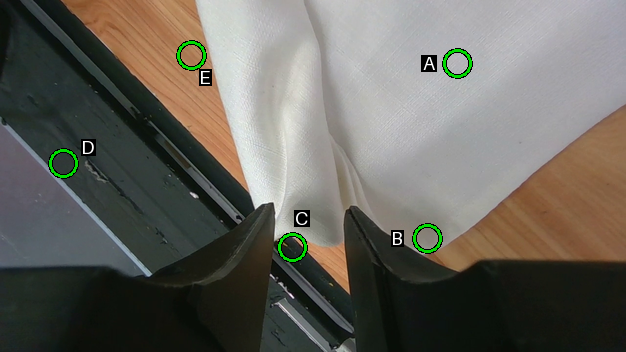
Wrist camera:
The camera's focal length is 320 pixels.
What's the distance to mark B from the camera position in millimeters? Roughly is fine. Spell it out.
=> one hundred seventy-eight millimetres
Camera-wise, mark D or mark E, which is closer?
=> mark E
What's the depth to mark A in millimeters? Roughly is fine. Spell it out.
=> one hundred forty-one millimetres
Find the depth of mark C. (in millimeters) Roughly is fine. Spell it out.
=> two hundred forty-three millimetres
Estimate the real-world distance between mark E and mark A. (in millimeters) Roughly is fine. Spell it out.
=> one hundred fifty-three millimetres
